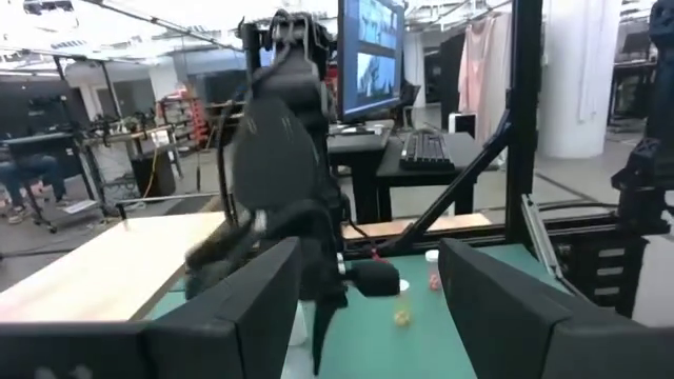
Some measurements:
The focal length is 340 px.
[request] Estimate how far from the lens the monitor at <371, 53> is. In m, please. Return JSON.
[reply] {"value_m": 1.07}
[request] does the surface at <445, 103> exceed 7m in distance from the camera
Return JSON.
[reply] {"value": false}
[request] Tell me by how much the surface at <571, 138> is farther from the camera than the surface at <358, 22>. In m, please. Return JSON.
[reply] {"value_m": 2.84}
[request] Work out how far the surface at <293, 355> is from the monitor at <371, 53>. In m, please. Return JSON.
[reply] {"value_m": 0.91}
[request] Which is more close to camera, the surface at <222, 51> or the surface at <305, 243>? Return JSON.
[reply] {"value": "surface at <305, 243>"}
[request] How far is the surface at <490, 76> from where the picture was taken (m)? Return JSON.
[reply] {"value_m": 3.71}
[request] Need depth of the surface at <293, 355> from the camera. In m, please. Return JSON.
[reply] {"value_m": 0.44}
